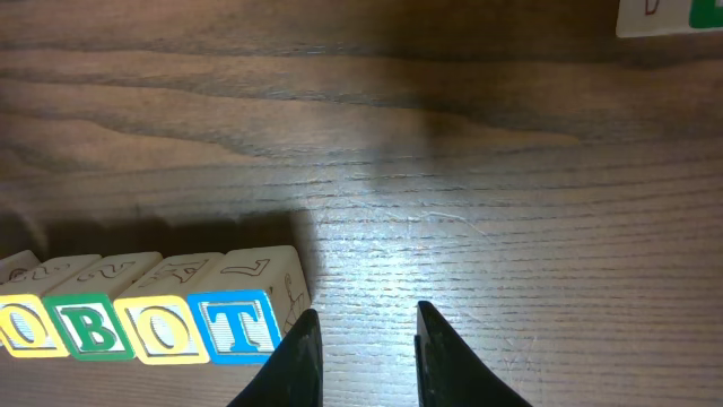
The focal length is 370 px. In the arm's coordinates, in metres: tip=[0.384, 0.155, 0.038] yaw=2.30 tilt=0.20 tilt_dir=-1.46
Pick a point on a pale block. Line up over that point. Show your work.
Pale block: pixel (20, 261)
Going straight down, the gripper lands at: (378, 257)
Offset right in the picture ≈ -0.154 m
Offset up in the picture ≈ -0.010 m
Picture right, in the arm's axes = (cos(yaw), sin(yaw)) = (cos(2.30), sin(2.30)) = (-0.666, 0.746)
Picture up, in the arm's axes = (-sin(yaw), cos(yaw)) = (-0.746, -0.666)
Move = offset right × picture right + offset up × picture up = -0.154 × (-0.666, 0.746) + (-0.010) × (-0.746, -0.666) = (0.110, -0.108) m
Goal = tip + move = (0.384, 0.155) + (0.110, -0.108) = (0.494, 0.047) m
Distance to move = √(0.110² + (-0.108)²) = 0.154 m
Lined up before the move (within 0.02 m)? 0.154 ≥ 0.02, so no
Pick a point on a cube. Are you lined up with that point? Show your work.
Cube: pixel (151, 309)
Going straight down, the gripper lands at: (378, 257)
Offset right in the picture ≈ -0.075 m
Offset up in the picture ≈ -0.012 m
Picture right, in the arm's axes = (cos(yaw), sin(yaw)) = (cos(2.30), sin(2.30)) = (-0.666, 0.746)
Picture up, in the arm's axes = (-sin(yaw), cos(yaw)) = (-0.746, -0.666)
Move = offset right × picture right + offset up × picture up = -0.075 × (-0.666, 0.746) + (-0.012) × (-0.746, -0.666) = (0.059, -0.048) m
Goal = tip + move = (0.384, 0.155) + (0.059, -0.048) = (0.443, 0.107) m
Distance to move = √(0.059² + (-0.048)²) = 0.076 m
Lined up (within 0.02 m)? 0.076 ≥ 0.02, so no
